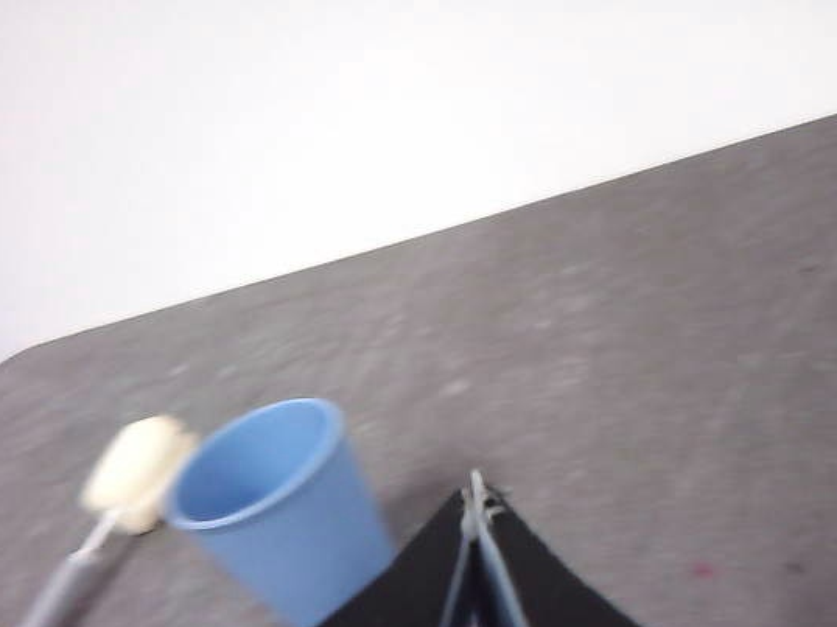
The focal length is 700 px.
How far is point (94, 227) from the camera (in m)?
0.854
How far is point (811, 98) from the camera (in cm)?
64.6
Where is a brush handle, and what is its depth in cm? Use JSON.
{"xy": [78, 576], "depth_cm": 45.4}
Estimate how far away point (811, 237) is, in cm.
49.3
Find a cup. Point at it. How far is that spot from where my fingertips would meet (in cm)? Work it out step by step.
Where the fingertips would meet: at (475, 506), depth ≈ 13.4 cm
Cup: at (296, 540), depth ≈ 28.8 cm
Forward = object depth - fingertip depth = 28.8 - 13.4 = 15.4 cm
Right of the fingertips ≈ -7.4 cm
Down from the fingertips ≈ 4.4 cm
Distance = √(forward² + right² + down²) = √(15.4² + (-7.4)² + 4.4²) = 17.6 cm
